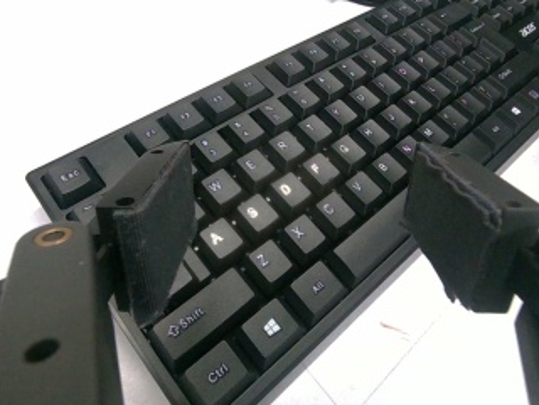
### Which of these two is further from the camera: the key at (187,331), the black keyboard at (453,75)?
the black keyboard

### What would a ruler say the key at (187,331) is, lengthwise?
37 mm

### Grasp planning: width of the key at (187,331)?
17 mm

